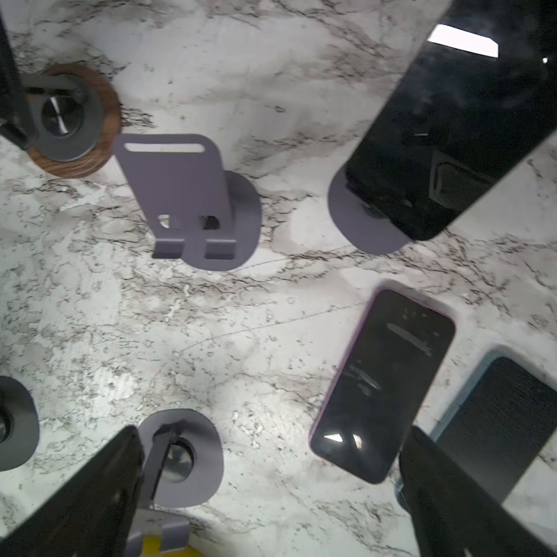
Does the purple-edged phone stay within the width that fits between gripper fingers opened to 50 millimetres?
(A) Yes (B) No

(B) No

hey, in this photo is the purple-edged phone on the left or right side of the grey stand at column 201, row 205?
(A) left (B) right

(B) right

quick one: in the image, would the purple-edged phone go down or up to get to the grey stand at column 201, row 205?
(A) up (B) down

(A) up

